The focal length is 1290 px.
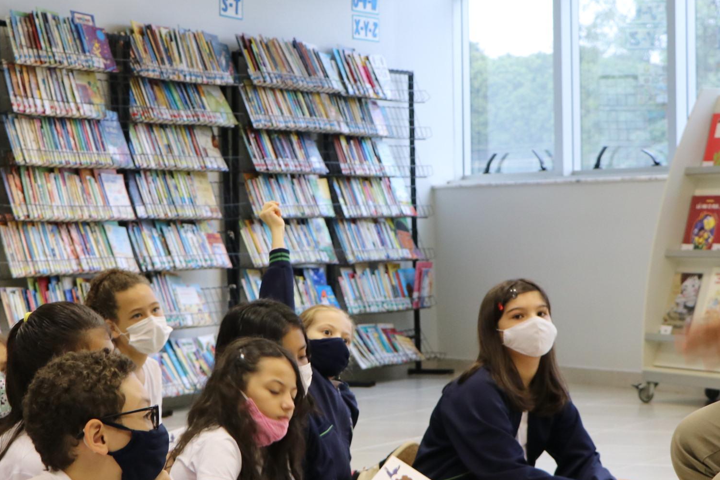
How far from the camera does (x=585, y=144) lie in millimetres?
9922

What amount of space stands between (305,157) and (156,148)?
1.34 meters

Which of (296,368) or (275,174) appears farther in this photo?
(275,174)

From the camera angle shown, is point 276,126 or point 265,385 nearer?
point 265,385

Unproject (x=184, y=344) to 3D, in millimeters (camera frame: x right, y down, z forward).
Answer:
(-1080, 645, 7892)

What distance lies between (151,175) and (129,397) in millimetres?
5717

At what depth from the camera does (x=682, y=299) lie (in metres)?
7.97

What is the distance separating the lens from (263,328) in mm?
3928

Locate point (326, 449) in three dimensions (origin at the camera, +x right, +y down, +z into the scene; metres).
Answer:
(-0.10, 0.63, 3.86)

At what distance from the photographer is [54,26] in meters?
7.14

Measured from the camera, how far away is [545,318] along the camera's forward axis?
444 centimetres

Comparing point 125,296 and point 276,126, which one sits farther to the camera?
point 276,126

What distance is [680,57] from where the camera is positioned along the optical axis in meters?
9.31

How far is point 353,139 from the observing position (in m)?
9.36

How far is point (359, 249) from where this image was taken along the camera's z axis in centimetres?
916

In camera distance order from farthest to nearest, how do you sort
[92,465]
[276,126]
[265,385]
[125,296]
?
[276,126]
[125,296]
[265,385]
[92,465]

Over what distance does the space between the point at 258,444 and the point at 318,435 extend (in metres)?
0.37

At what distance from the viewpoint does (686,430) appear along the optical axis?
9.26 feet

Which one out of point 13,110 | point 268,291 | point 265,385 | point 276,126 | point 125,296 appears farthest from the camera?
point 276,126

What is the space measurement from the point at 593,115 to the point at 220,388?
6871 mm

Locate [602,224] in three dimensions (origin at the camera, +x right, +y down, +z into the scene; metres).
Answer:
(1.74, -0.11, 9.24)

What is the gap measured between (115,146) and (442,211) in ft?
11.4

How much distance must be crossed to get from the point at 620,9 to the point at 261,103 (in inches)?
118
